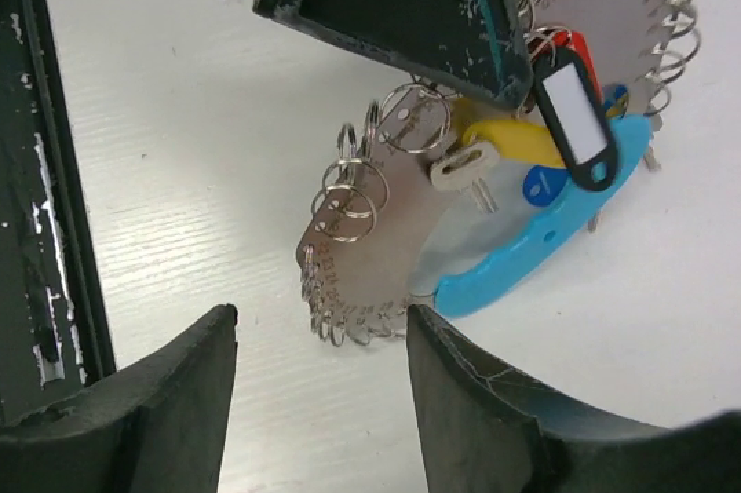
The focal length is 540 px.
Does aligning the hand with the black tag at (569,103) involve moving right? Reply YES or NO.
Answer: YES.
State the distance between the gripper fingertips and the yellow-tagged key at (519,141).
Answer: approx 9.0 centimetres
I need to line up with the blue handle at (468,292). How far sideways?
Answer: From here, 6.5 centimetres to the right.
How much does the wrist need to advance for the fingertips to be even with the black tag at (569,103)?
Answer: Approximately 5.6 centimetres.
